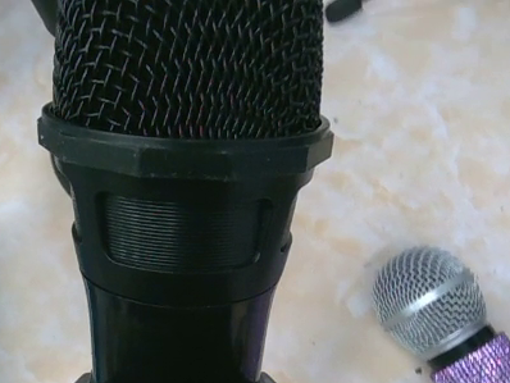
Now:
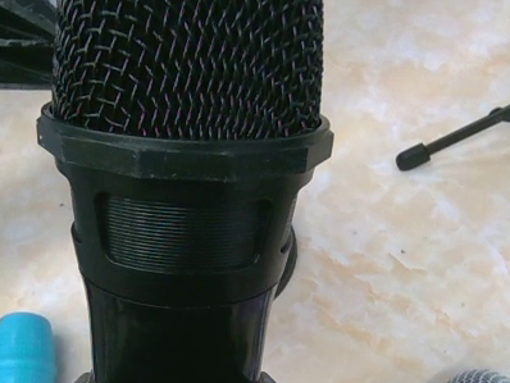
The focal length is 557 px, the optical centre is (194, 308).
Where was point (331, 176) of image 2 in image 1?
hidden
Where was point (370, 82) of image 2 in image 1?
out of view
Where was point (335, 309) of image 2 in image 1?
hidden
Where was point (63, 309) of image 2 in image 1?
out of view
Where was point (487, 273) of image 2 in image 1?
[426, 137]
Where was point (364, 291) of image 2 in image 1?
hidden
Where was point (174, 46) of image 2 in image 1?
moved
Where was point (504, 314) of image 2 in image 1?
[444, 182]
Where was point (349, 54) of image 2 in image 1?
out of view
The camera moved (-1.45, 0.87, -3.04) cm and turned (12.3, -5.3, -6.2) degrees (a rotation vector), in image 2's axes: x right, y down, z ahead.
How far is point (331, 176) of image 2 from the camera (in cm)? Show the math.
Match in image 1: hidden, so can't triangulate
Estimated depth ≈ 41.4 cm
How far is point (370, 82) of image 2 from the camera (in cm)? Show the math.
Match in image 1: out of view, so can't triangulate
Estimated depth ≈ 44.5 cm
